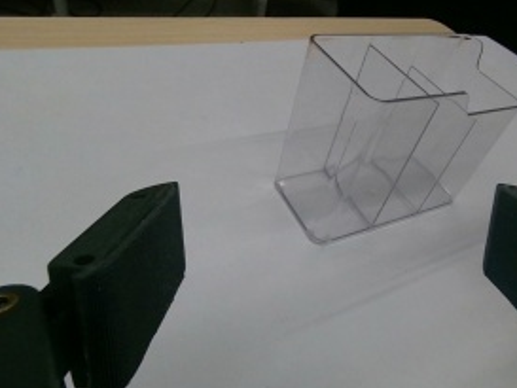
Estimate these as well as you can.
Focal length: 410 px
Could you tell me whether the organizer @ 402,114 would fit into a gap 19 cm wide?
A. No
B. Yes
B. Yes
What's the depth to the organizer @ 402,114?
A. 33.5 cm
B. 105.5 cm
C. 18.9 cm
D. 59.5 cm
C. 18.9 cm
